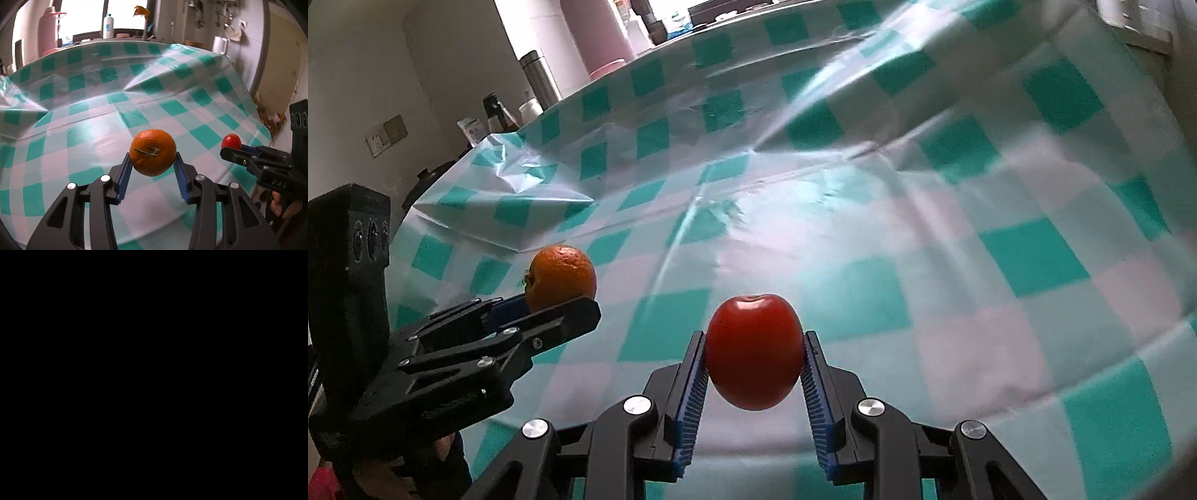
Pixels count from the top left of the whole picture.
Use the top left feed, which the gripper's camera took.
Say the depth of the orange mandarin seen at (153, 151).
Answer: Somewhere near 3.7 in.
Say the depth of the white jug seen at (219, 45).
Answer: Somewhere near 30.1 in.
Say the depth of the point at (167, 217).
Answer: Somewhere near 4.2 in.
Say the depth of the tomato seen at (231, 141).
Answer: Somewhere near 5.3 in.
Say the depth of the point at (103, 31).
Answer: Somewhere near 28.2 in.
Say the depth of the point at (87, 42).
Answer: Somewhere near 26.3 in.
